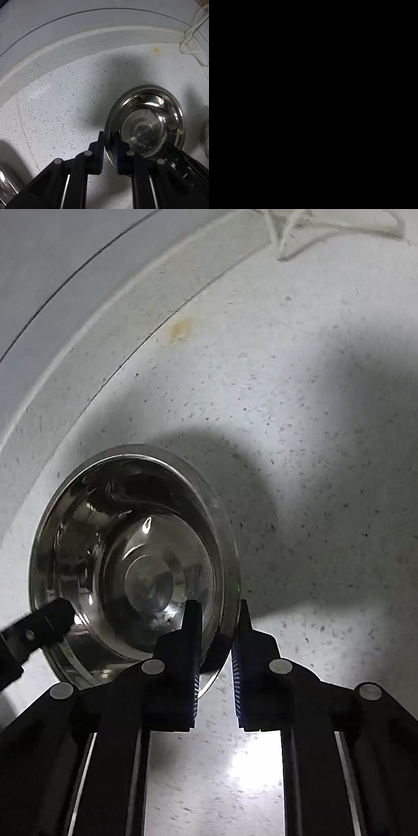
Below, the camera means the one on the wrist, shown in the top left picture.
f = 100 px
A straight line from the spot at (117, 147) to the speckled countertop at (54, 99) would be 12.1 cm long.
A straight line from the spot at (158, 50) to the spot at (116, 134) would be 23.3 cm long.
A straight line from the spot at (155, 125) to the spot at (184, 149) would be 11.5 cm long.
